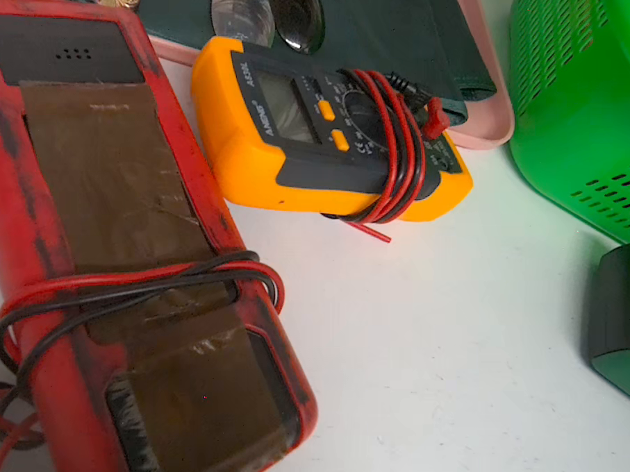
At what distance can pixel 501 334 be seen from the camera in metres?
0.28

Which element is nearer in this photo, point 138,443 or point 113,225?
point 138,443

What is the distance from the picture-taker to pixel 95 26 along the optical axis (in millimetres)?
183

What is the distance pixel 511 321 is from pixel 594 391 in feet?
0.20

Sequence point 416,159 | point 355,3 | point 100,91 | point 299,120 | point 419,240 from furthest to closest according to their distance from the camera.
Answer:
1. point 355,3
2. point 419,240
3. point 416,159
4. point 299,120
5. point 100,91

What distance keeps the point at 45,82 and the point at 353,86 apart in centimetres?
14.4

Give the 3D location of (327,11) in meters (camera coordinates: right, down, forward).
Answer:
(0.003, -0.128, 0.313)

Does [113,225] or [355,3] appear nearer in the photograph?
[113,225]

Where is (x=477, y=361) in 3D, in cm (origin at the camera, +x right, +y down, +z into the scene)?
(8.1, 6.3, 26.5)

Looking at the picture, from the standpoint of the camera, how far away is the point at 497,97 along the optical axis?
0.37m

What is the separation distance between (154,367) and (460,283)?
198mm

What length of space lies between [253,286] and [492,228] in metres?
0.20

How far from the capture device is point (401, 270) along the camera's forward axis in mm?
264

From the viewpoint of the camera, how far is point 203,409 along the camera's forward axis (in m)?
0.13

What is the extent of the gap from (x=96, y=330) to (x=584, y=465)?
264mm

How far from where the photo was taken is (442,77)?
32.5 cm

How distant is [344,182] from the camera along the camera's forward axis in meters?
0.21

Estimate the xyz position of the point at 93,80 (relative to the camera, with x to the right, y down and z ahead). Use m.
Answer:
(-0.083, -0.055, 0.168)

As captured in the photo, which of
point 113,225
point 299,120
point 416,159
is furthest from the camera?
point 416,159

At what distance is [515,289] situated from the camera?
30.6cm

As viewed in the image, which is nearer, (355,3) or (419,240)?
(419,240)

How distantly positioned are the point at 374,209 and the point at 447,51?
0.17 meters

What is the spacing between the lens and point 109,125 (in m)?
0.16
